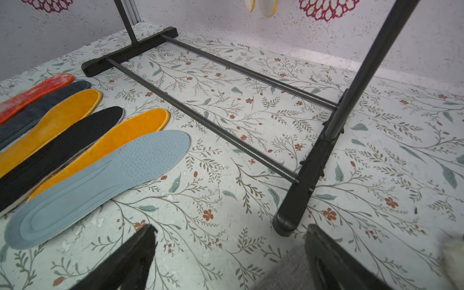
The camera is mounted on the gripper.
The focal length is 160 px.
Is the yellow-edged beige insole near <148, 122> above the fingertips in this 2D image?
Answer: yes
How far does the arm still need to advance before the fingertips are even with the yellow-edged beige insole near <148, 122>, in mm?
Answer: 245
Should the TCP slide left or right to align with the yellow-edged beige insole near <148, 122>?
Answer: left
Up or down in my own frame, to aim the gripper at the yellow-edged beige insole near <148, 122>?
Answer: down
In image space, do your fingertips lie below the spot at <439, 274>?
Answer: no
